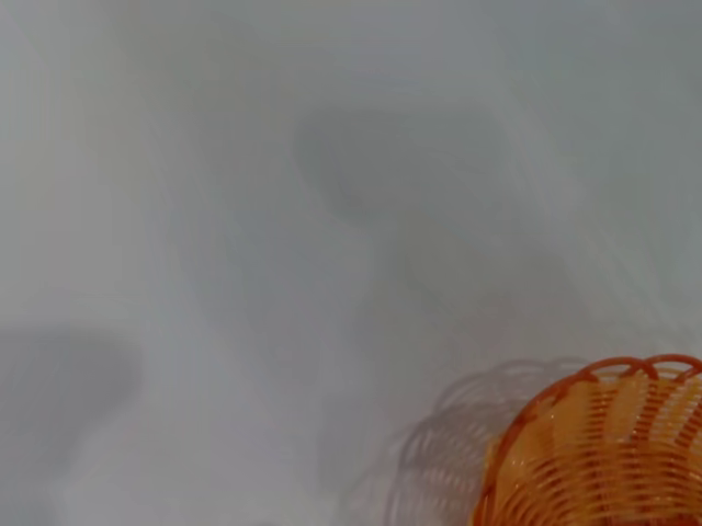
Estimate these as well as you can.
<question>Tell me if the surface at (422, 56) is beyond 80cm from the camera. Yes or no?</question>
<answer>No.</answer>
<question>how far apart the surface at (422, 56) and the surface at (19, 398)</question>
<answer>25.0cm.</answer>
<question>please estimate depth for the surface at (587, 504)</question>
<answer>27.1cm.</answer>
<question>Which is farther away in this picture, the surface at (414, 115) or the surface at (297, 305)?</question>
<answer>The surface at (414, 115).</answer>
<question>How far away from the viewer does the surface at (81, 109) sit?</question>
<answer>27.5cm.</answer>
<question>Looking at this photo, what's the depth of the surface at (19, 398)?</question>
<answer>22.8cm.</answer>
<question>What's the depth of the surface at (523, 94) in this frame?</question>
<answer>36.9cm.</answer>
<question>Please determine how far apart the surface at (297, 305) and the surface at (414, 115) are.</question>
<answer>12.2cm.</answer>
